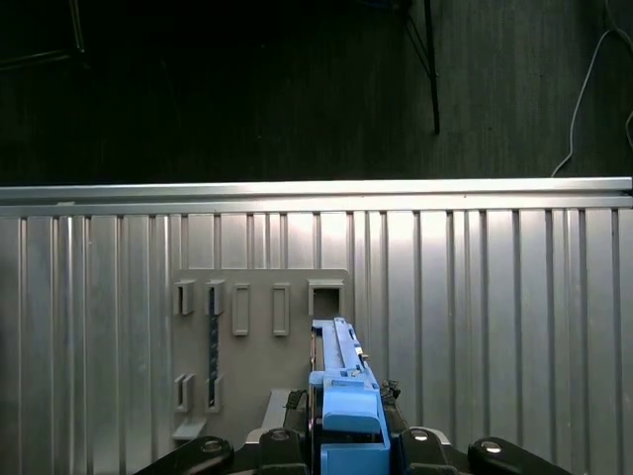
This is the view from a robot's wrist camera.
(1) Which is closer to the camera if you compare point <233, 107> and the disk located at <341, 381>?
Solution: the disk located at <341, 381>
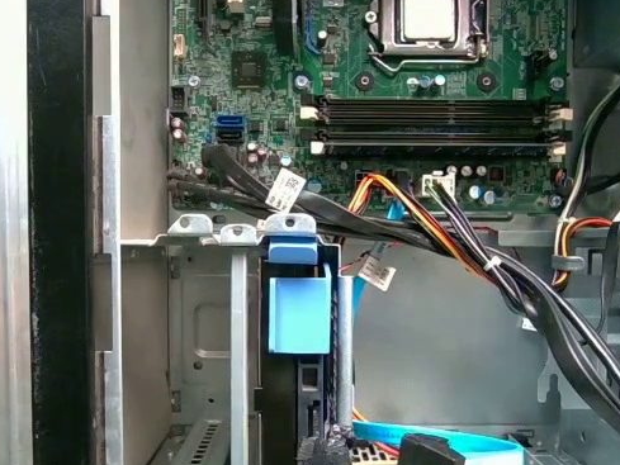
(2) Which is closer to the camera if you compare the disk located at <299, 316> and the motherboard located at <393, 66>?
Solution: the disk
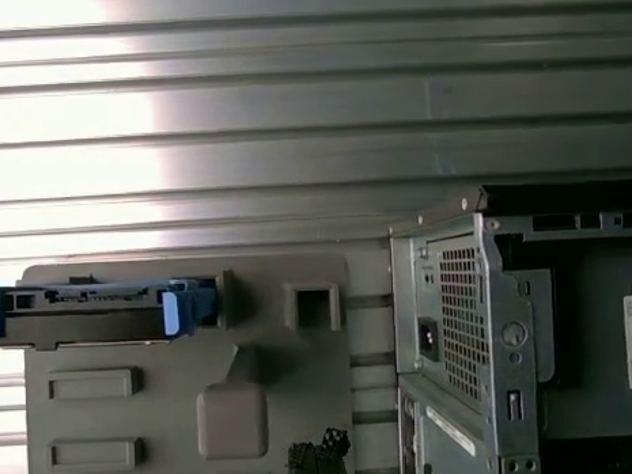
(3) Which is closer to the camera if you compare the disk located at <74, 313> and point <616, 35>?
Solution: the disk located at <74, 313>
